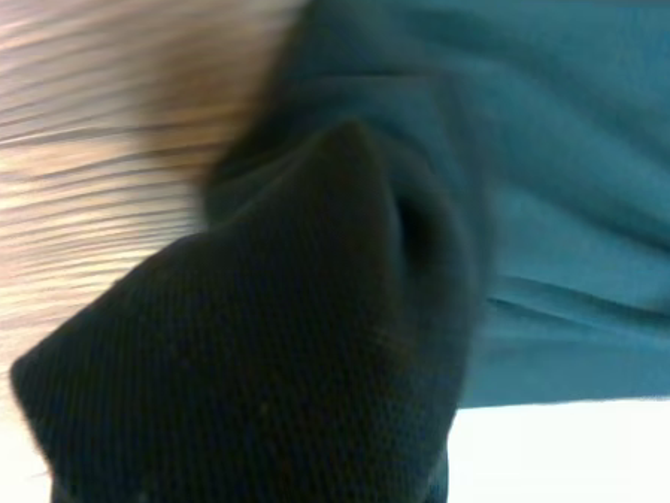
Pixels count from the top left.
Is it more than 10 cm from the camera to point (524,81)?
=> Yes
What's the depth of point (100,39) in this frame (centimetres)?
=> 16 cm
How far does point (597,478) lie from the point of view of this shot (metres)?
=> 0.29 m
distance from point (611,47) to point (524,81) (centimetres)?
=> 3 cm
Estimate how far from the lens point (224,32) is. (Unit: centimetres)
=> 16 cm
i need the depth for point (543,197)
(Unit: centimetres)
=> 20 cm
